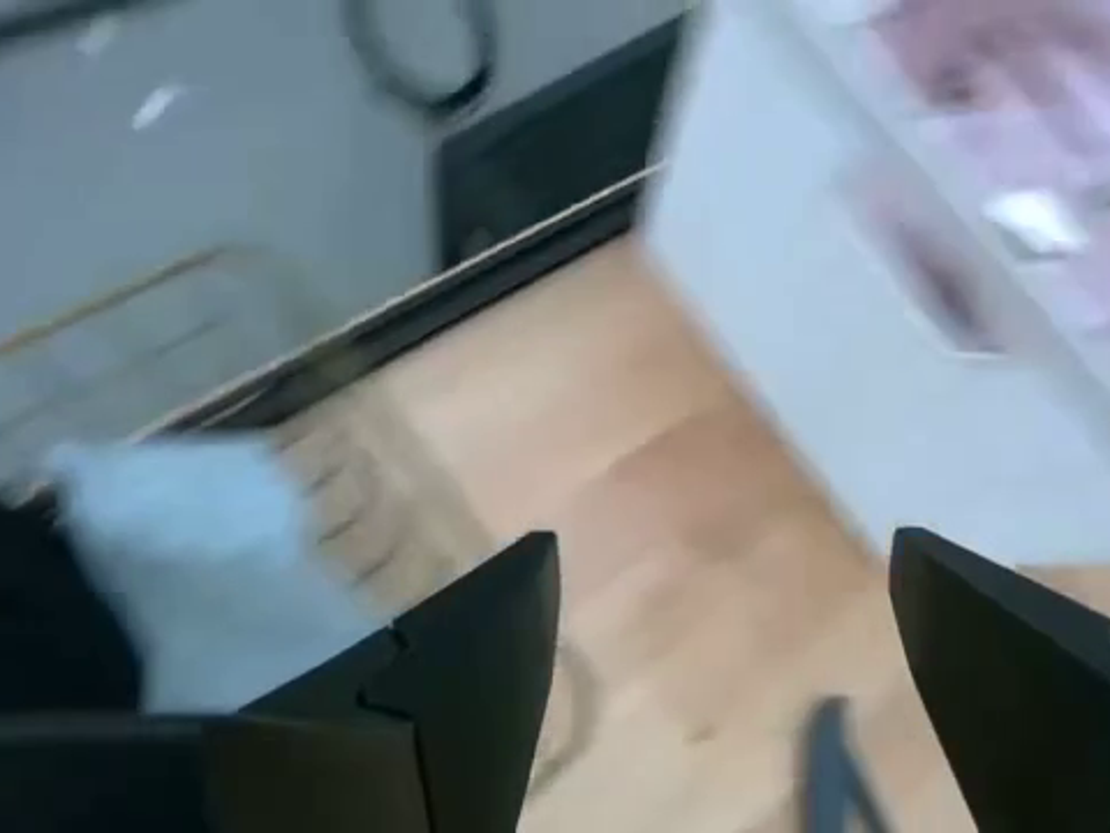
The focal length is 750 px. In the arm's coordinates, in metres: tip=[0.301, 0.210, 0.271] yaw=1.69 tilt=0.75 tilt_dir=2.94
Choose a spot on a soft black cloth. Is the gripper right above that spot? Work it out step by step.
Soft black cloth: pixel (21, 649)
Going straight down, the gripper lands at: (513, 656)
Gap right in the image ≈ -0.162 m
Gap up in the image ≈ -0.006 m
Image right, in the arm's axes = (cos(yaw), sin(yaw)) = (cos(1.69), sin(1.69)) = (-0.119, 0.993)
Image up, in the arm's axes = (-sin(yaw), cos(yaw)) = (-0.993, -0.119)
Move = gap right × image right + gap up × image up = -0.162 × (-0.119, 0.993) + (-0.006) × (-0.993, -0.119) = (0.025, -0.160) m
Target = tip + move = (0.301, 0.210) + (0.025, -0.160) = (0.326, 0.050) m
Distance to move = √(0.025² + (-0.160)²) = 0.162 m
Lined up (within 0.02 m)? 0.162 ≥ 0.02, so no
